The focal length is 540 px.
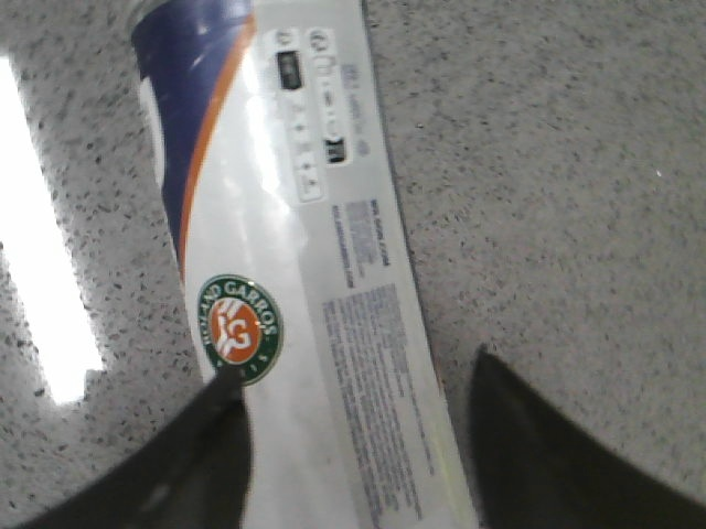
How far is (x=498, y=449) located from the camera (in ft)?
0.309

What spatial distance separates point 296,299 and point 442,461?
50mm

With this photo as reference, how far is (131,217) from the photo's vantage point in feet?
0.641

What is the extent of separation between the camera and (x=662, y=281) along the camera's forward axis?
264 mm

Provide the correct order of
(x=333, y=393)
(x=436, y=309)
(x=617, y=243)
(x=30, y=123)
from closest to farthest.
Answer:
(x=333, y=393)
(x=30, y=123)
(x=436, y=309)
(x=617, y=243)

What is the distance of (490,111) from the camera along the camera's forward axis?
241 millimetres

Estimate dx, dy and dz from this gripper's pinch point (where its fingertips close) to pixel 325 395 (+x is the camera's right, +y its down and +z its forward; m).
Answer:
(-0.008, -0.002, -0.004)

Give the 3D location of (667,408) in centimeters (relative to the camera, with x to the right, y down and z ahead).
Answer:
(15.2, 7.5, 26.2)

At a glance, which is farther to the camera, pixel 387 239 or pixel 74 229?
pixel 74 229

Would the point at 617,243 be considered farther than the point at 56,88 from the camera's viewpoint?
Yes

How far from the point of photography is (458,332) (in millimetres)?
231

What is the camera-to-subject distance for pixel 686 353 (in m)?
0.267

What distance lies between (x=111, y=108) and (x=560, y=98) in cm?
19.2

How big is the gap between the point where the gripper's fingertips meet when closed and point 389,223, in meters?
0.039

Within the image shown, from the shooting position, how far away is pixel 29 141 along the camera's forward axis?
18.7 centimetres

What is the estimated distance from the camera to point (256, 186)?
110mm

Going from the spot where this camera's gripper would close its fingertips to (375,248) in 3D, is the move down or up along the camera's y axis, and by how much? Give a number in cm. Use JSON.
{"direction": "up", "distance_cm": 3.3}

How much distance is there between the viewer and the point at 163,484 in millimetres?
72

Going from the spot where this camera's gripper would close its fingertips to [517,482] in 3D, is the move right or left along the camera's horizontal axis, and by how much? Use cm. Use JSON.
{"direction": "right", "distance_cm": 2.3}

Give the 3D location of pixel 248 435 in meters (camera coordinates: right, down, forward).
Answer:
(-0.020, 0.036, 0.106)

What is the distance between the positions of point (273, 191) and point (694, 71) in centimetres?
26.5

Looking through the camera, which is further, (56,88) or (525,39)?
(525,39)

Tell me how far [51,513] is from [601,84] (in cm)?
27.2

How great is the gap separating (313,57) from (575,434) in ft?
0.275

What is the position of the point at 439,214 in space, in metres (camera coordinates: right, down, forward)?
(0.038, -0.016, 0.231)

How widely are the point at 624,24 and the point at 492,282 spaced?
0.475 feet

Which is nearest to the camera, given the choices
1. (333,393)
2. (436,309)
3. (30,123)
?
(333,393)
